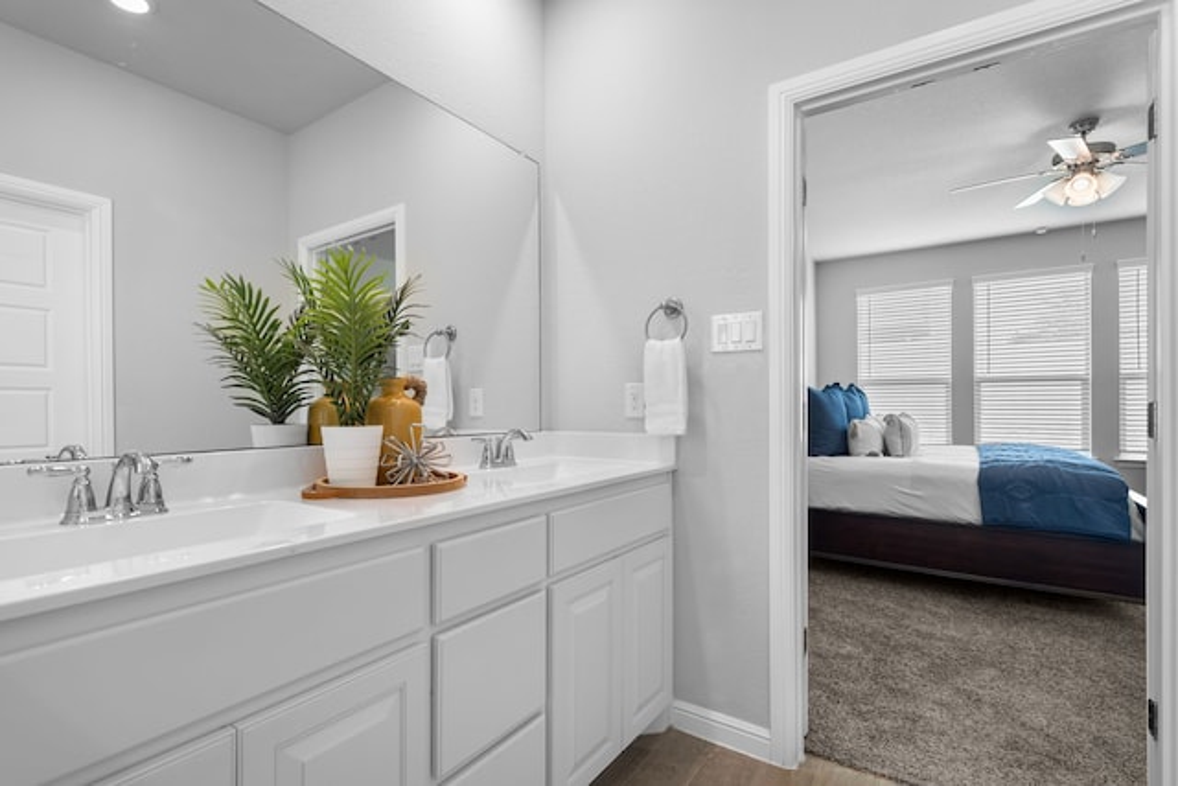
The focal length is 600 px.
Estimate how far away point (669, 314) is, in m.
1.911
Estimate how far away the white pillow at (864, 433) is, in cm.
386.1
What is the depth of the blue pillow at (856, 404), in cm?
443.8
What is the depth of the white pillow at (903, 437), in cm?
388.5
